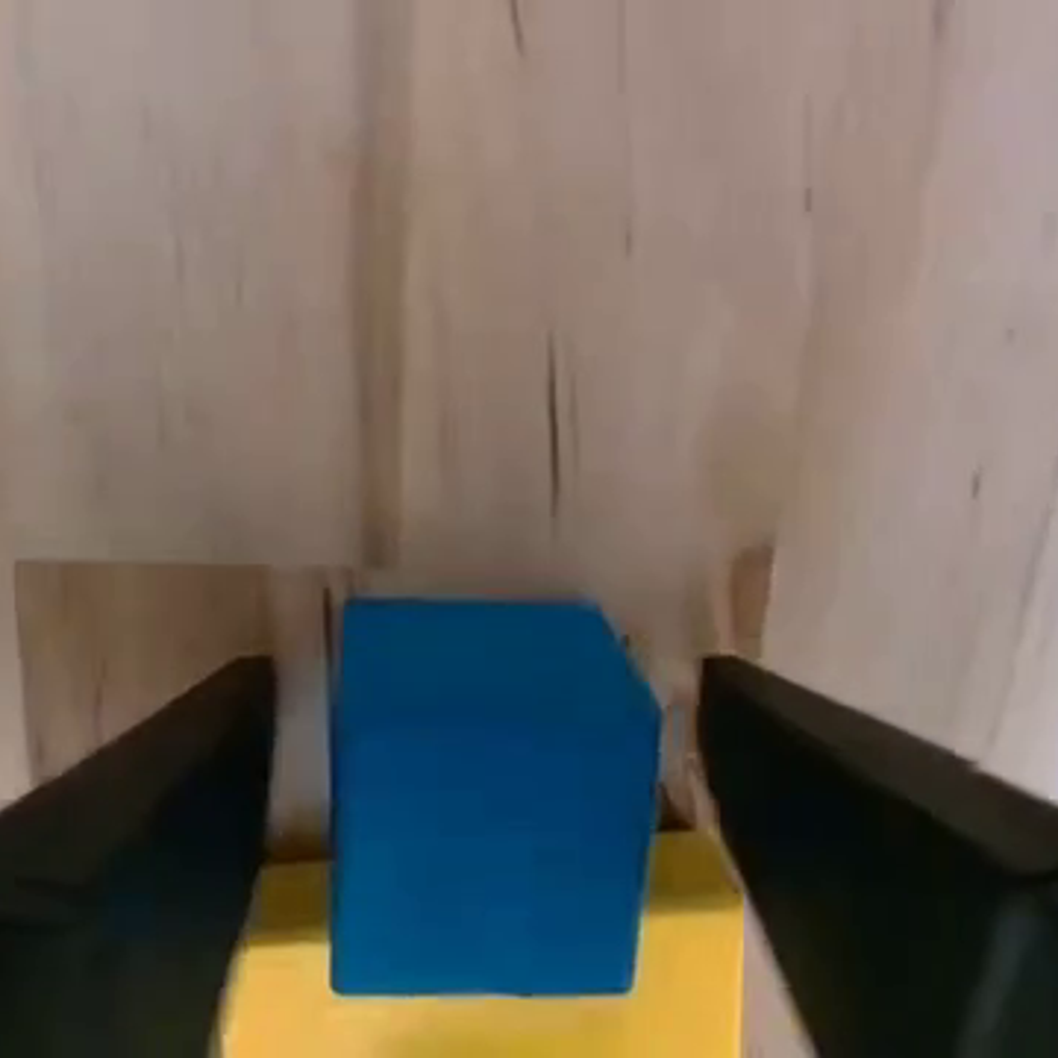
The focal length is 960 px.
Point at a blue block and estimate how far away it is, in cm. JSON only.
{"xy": [492, 706], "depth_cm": 8.5}
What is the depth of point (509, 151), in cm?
10.2
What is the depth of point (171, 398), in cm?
10.8
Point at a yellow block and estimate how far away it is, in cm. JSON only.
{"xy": [289, 1018], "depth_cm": 11.0}
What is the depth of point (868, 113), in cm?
10.2
